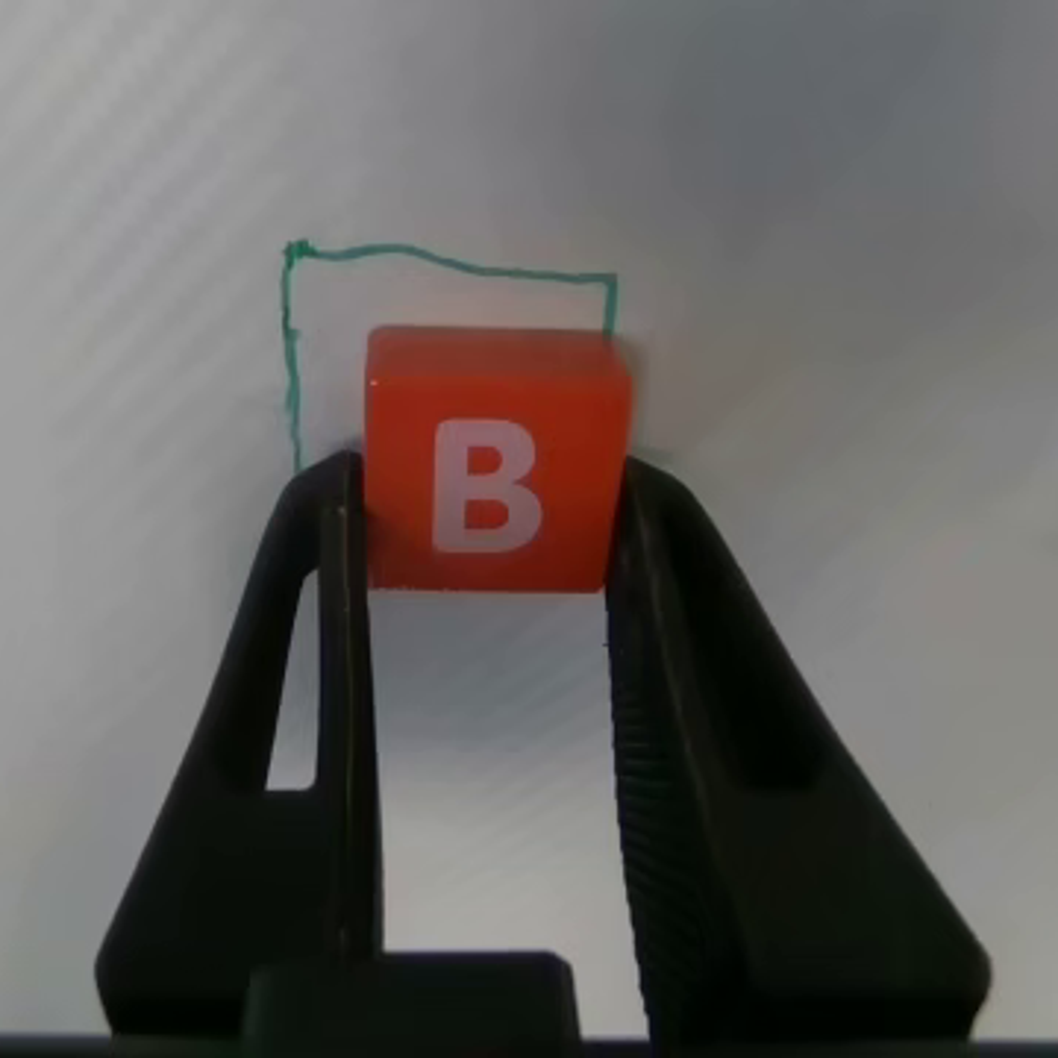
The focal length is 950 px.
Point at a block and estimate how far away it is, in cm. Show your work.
Location: (495, 407)
Opposite edges: (494, 590), (499, 329)
Size in pixels = sqrt((499 - 494)^2 + (590 - 329)^2) = 261 px
Real size: about 3.2 cm
Depth = focal length * real size / size in pixels = 950 * 3.2 / 261 = 11.6 cm
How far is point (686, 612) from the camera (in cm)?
10.2
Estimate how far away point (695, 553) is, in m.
0.104
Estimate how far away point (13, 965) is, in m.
0.185
